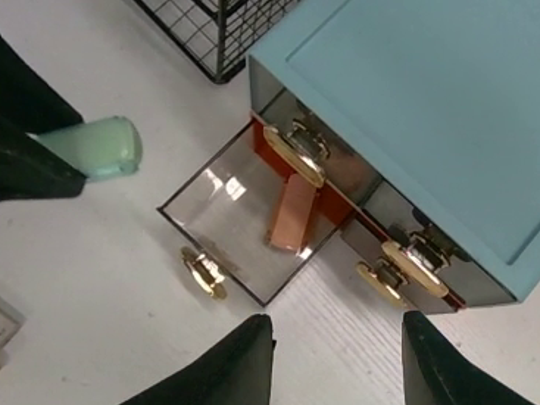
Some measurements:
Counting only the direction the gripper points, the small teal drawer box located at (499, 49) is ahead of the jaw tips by 16.6 cm.
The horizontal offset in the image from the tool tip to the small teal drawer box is 7.3 cm right.
